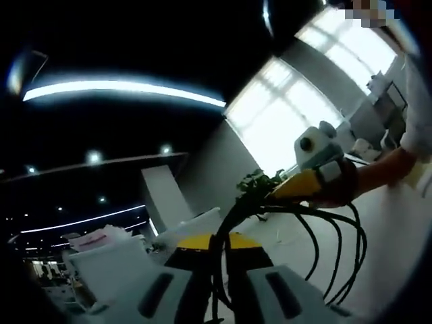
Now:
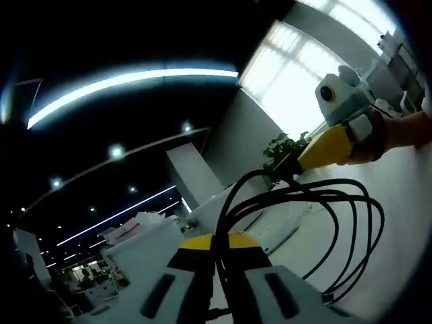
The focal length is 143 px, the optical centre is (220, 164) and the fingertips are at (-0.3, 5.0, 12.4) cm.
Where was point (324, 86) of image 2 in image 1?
[304, 138]
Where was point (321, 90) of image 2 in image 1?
[301, 141]
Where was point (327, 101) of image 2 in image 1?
[305, 151]
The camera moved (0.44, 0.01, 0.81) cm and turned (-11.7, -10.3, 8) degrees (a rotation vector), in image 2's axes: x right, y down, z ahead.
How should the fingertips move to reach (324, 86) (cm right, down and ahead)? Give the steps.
Same point in image 1: (304, 138)
Lens distortion: too large to triangulate
Depth by eye ≈ 13.5 cm
Right of the camera ≈ 14.3 cm
Down from the camera ≈ -10.7 cm
From the fingertips = (right, down, depth) − fingertips = (14.3, -10.7, 13.5) − (-0.3, 5.0, 12.4) = (14.6, -15.7, 1.1) cm
Between the fingers? no
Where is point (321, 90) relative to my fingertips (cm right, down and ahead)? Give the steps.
Same point in image 1: (301, 141)
Lens distortion: too large to triangulate
Depth by eye ≈ 14.3 cm
Right of the camera ≈ 14.3 cm
Down from the camera ≈ -10.4 cm
From the fingertips = (right, down, depth) − fingertips = (14.3, -10.4, 14.3) − (-0.3, 5.0, 12.4) = (14.6, -15.4, 1.9) cm
Between the fingers? no
